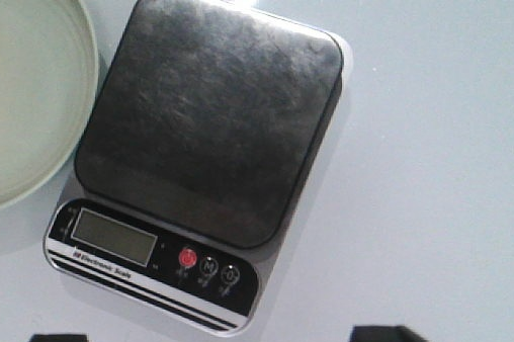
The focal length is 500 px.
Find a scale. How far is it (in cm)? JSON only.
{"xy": [216, 103], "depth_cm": 30.8}
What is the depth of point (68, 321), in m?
0.347
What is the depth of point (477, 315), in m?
0.318
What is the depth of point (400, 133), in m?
0.333
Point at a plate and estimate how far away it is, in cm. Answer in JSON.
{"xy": [43, 76], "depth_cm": 35.5}
